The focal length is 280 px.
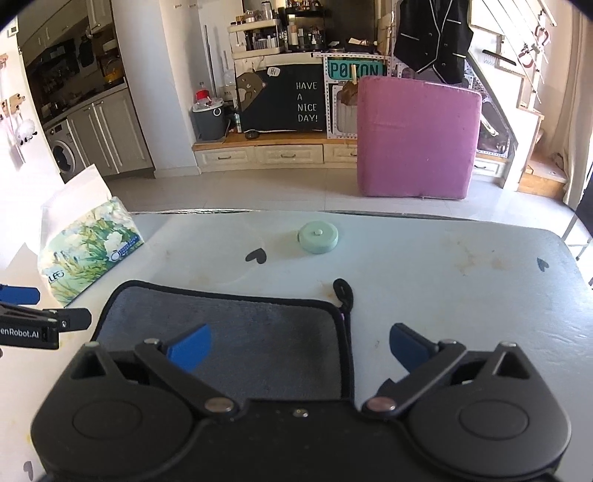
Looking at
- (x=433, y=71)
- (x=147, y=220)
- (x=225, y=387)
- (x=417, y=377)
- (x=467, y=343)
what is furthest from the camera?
(x=433, y=71)

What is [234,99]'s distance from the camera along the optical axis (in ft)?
6.025

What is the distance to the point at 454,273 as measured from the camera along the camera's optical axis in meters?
0.312

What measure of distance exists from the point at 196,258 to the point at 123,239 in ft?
0.416

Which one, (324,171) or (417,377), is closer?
(417,377)

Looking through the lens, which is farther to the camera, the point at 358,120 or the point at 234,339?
the point at 358,120

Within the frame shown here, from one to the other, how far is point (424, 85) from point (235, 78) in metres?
1.231

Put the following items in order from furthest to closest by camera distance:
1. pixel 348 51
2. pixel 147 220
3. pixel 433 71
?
pixel 348 51, pixel 433 71, pixel 147 220

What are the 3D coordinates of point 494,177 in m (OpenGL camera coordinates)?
(1.537, 0.632, -1.745)

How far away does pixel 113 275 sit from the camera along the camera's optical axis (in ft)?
1.145

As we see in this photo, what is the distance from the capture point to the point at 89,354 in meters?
0.067

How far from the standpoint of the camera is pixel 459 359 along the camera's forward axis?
0.072 m

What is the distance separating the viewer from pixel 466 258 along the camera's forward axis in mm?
327

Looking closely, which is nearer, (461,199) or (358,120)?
(358,120)

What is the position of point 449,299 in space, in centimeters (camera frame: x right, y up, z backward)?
(17.1, -4.9, -28.8)

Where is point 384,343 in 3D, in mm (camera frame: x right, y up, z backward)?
(83, -87, -261)

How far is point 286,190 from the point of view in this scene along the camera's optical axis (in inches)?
69.78

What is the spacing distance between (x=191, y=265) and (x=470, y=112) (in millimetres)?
1698

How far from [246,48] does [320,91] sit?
1.980 feet

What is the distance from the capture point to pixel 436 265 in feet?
1.060

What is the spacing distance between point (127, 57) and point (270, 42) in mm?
1074

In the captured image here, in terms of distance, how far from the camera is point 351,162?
184.4 cm

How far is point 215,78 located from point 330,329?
2353 mm
